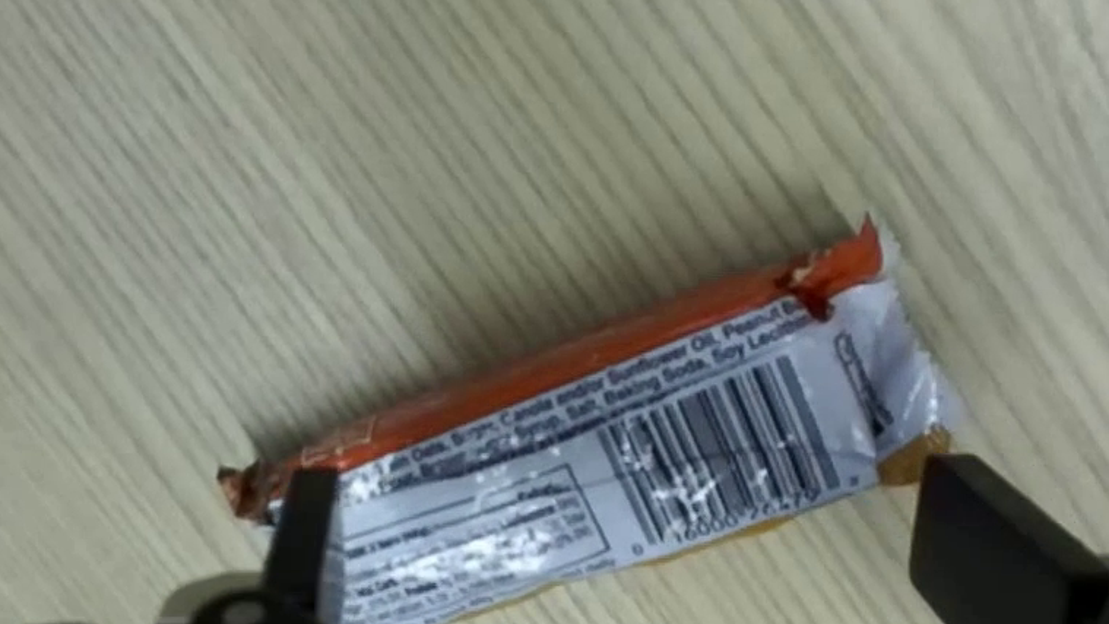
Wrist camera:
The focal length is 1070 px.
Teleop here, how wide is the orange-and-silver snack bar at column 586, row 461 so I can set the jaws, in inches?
1.5 inches
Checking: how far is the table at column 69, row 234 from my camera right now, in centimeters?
20.4 centimeters
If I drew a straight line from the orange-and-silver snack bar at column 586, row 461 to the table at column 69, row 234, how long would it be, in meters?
0.108 meters
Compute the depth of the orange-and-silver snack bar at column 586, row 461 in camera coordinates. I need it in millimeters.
171 millimeters
